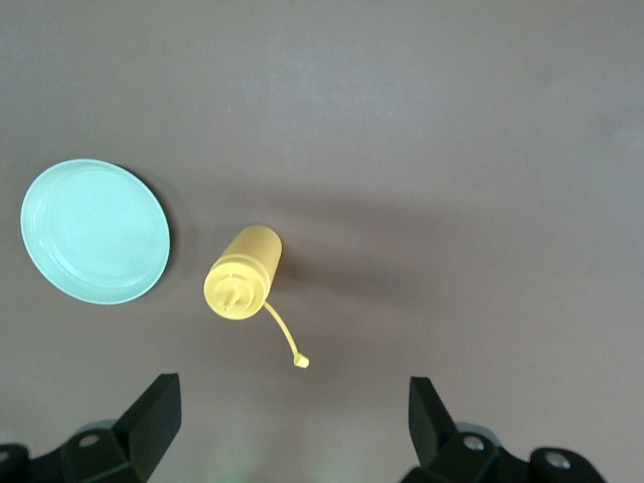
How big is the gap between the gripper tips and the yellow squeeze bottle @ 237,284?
22.4 centimetres
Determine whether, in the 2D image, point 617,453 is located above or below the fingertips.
below
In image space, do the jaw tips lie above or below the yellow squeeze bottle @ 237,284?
below
